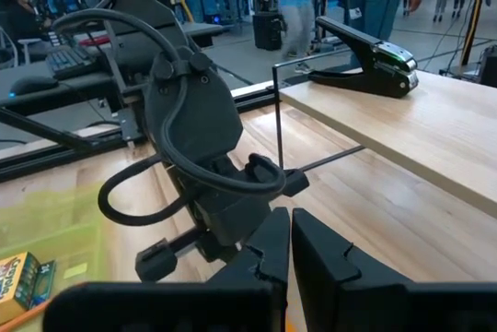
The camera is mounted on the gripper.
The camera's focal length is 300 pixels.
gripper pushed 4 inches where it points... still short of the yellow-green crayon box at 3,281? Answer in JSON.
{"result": true}
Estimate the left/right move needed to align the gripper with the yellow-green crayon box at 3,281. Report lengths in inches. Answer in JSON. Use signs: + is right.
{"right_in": -11.4}
